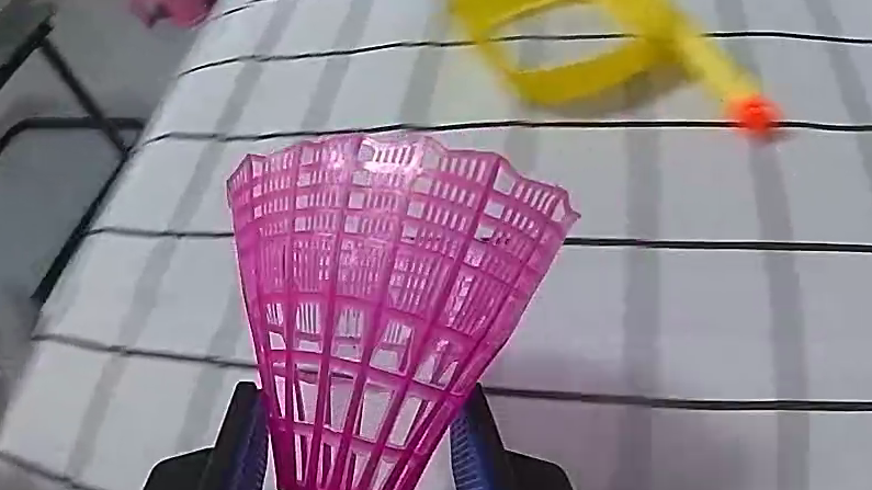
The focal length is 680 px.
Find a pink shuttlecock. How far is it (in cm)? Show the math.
Pixel: (393, 317)
Edges: (237, 262), (468, 396)
Span in pixels = √((468 − 237)² + (396 − 262)²) = 267 px
Real span ≈ 4.3 cm
Depth = focal length × real span ÷ span in pixels = 680 × 4.3 ÷ 267 = 11.0 cm
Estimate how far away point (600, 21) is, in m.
0.23
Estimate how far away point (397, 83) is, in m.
0.25
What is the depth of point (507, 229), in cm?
10.0
